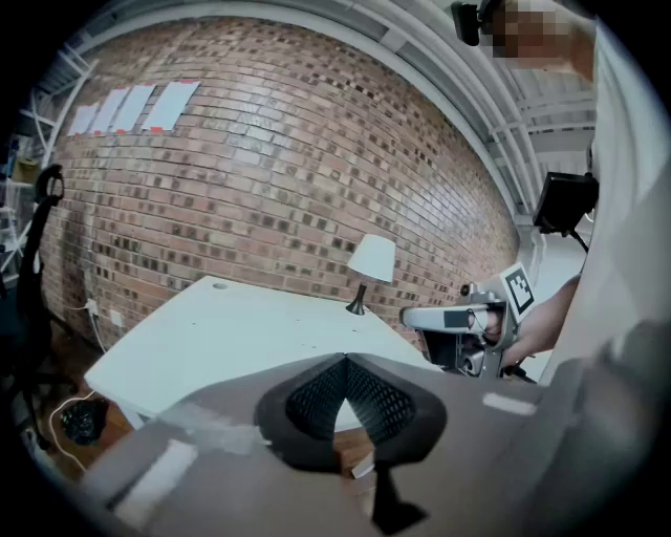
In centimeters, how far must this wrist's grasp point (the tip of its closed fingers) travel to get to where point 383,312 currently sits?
88.1

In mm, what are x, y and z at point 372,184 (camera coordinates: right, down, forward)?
(169, -463, 743)

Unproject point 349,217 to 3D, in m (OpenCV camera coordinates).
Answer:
(0.048, -0.276, 0.750)

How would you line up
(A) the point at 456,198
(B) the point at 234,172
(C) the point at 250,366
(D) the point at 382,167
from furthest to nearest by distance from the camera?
(A) the point at 456,198 > (D) the point at 382,167 > (B) the point at 234,172 > (C) the point at 250,366

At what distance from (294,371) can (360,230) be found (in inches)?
30.05

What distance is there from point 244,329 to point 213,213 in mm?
571

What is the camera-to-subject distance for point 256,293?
552mm

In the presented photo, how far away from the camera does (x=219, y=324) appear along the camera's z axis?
1.042 ft

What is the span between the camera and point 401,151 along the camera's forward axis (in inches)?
29.20

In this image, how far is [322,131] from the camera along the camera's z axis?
2.011 feet

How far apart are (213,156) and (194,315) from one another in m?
0.69

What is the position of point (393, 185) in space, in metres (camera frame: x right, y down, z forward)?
(0.294, -0.485, 0.776)

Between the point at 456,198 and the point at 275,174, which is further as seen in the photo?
the point at 456,198

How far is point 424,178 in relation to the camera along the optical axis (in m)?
0.82

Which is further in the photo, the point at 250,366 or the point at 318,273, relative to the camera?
the point at 318,273

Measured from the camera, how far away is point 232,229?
1.996 ft

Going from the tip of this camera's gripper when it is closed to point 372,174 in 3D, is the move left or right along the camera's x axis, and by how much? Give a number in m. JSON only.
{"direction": "right", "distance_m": 0.162}

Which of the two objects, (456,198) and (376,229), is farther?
(456,198)

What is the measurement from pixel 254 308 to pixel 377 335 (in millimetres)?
388

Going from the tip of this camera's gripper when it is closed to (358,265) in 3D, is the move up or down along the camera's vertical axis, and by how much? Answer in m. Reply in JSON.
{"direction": "up", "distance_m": 0.086}

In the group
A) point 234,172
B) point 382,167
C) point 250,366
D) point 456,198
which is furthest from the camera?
point 456,198

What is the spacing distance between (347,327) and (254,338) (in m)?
0.27

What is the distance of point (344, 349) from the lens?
359 mm

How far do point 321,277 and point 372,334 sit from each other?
39.9cm

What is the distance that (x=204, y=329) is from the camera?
0.921 ft

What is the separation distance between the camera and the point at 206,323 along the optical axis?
301 mm

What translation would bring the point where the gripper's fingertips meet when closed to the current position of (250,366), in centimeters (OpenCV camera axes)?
(-17.0, 11.4, 12.9)
